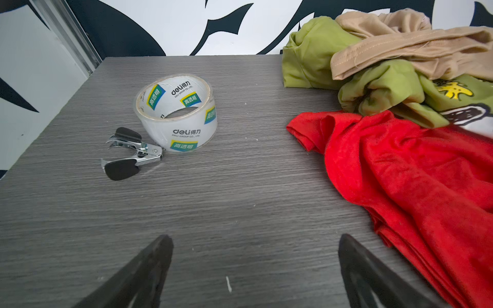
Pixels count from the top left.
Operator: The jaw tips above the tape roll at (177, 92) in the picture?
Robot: No.
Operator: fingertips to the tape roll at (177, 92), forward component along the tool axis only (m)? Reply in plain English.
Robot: In the pointing direction, the distance still to close between the jaws and the tape roll at (177, 92) is 0.185 metres.
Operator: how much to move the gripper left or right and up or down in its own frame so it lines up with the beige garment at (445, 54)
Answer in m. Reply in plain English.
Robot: In the tool frame, pointing the fingers straight at the beige garment at (445, 54) calls for a shift of 0.194 metres right and 0.089 metres up.
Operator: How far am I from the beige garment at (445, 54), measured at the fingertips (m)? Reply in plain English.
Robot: The gap from the gripper tips to the beige garment at (445, 54) is around 0.248 metres.
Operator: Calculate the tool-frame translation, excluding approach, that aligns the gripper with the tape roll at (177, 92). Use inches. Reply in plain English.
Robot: The alignment correction needed for the tape roll at (177, 92) in the gripper's frame is 4.0 inches left and 1.7 inches up.
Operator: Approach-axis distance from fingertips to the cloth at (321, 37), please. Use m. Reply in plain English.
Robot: For the fingertips to be even with the cloth at (321, 37), the arm must advance 0.206 metres.
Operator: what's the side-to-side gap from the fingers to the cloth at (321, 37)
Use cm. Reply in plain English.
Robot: To line the gripper up with the cloth at (321, 37), it needs to move 9.5 centimetres right.
